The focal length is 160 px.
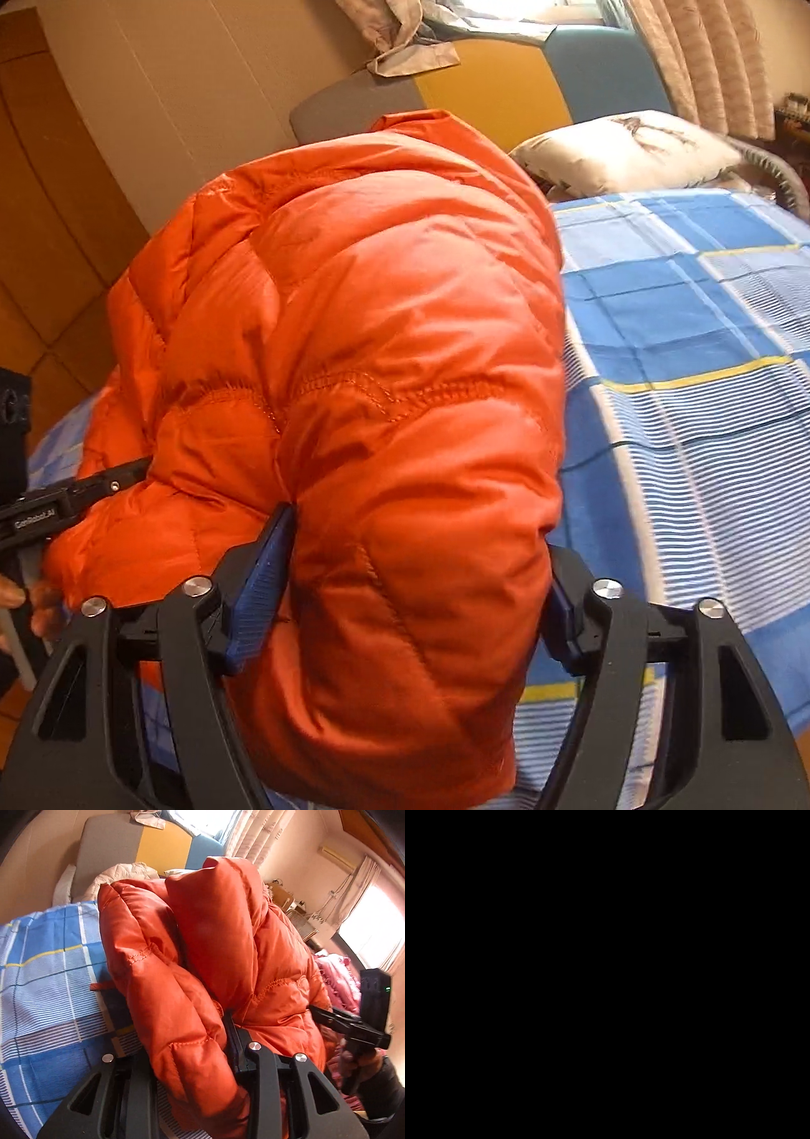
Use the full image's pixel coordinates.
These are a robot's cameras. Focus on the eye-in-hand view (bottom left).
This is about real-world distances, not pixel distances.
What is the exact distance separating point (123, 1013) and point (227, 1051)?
129mm

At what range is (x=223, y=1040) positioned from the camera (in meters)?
0.085

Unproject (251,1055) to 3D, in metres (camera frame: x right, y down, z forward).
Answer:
(0.026, 0.041, 0.074)

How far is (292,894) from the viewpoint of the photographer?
7.414 ft

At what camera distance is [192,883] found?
81mm

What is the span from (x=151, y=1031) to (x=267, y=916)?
13.7cm

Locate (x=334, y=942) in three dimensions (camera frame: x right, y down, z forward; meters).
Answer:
(2.296, -0.653, 1.939)

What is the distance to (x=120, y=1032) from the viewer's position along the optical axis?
0.473 feet

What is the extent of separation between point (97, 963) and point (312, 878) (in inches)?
127.20

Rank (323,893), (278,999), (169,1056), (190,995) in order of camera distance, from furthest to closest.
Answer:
(323,893), (278,999), (190,995), (169,1056)

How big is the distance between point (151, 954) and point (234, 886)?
6.6 centimetres

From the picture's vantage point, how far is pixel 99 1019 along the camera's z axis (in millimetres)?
141

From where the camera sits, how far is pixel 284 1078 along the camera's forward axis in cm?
6.3

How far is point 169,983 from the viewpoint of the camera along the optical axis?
0.076 m

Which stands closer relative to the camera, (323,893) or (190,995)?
(190,995)

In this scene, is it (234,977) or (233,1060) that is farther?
(234,977)

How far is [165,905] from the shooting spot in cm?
10.3
